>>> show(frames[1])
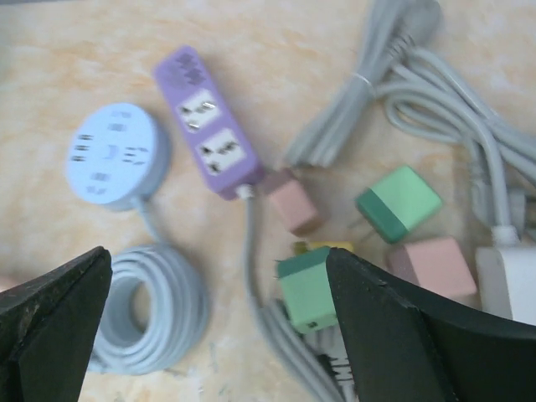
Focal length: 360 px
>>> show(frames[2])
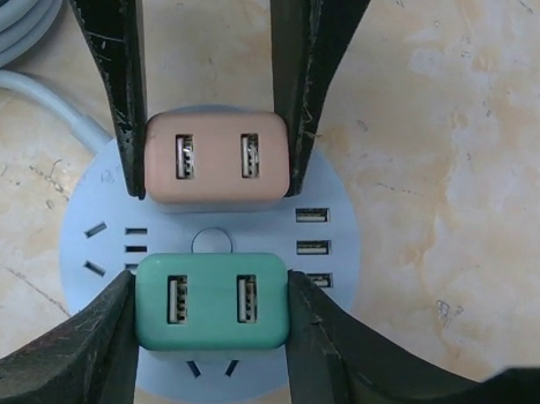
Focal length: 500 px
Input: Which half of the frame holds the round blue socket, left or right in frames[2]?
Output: left
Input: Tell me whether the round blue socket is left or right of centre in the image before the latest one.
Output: left
